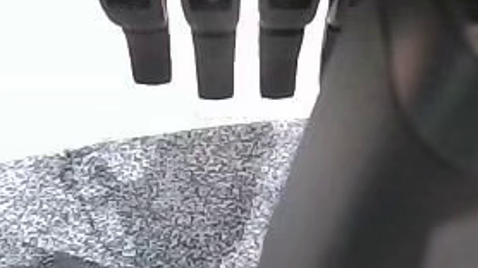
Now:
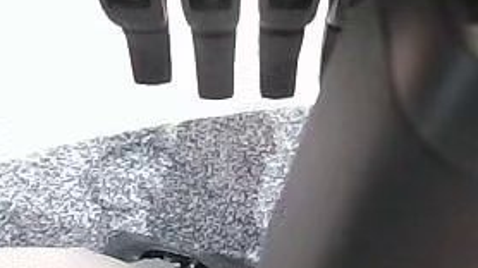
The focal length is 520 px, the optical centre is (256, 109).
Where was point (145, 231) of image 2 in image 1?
[83, 255]
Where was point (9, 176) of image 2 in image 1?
out of view
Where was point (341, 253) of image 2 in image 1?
on the gripper
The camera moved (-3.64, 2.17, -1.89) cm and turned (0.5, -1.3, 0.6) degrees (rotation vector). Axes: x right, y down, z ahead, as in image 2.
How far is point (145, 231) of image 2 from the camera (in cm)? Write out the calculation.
In image 1: (83, 255)
Lens distortion: small
Without the rotation = (83, 255) rotated by (-0.5, 1.3, -0.6) degrees = (97, 261)
Disparity in x = 97 − 145 = -48 px
Pixels from centre = 97 − 256 = -159 px
Depth = (focal length × move right − pixels from centre × move ahead) ÷ disparity = (520 × (-3.64) − (-159) × (-1.89)) ÷ (-48) = (-1892.8 − 300.51) ÷ (-48) = -2193.31 ÷ (-48) = 45.7 cm
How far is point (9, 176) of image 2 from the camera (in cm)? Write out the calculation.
In image 1: out of view, so can't triangulate
Estimated depth ≈ 45.8 cm
